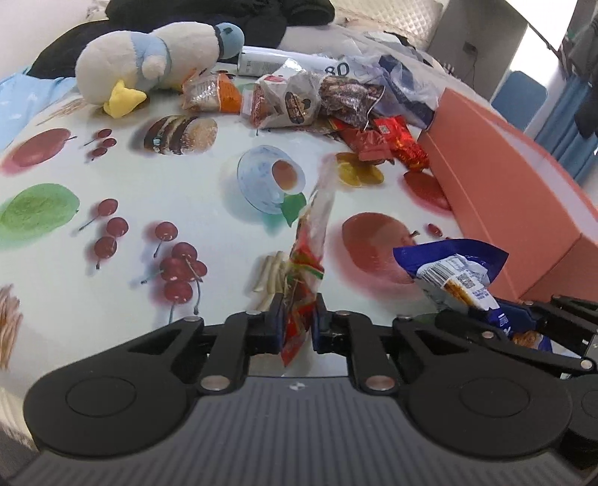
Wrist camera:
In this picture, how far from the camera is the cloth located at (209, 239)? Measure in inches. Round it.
8 in
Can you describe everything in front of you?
My black gripper is holding a thin, shiny wrapper with red on it above a white surface printed with cherries, cups and other food pictures. Further back are a pile of snack packets and a plush toy with a yellow beak, with a reddish-orange box on the right. A second gripper at the right edge holds a blue and white packet, and there is dark fabric and something blue in the background.
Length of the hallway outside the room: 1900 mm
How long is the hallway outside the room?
1900 mm
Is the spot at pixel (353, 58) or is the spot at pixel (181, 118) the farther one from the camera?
the spot at pixel (353, 58)
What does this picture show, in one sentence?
Two black grippers hold wrapped packets over a white food-print surface, with more snack packets, a plush toy and a reddish-orange box around them.
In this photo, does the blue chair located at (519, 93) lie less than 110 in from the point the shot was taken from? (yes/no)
yes
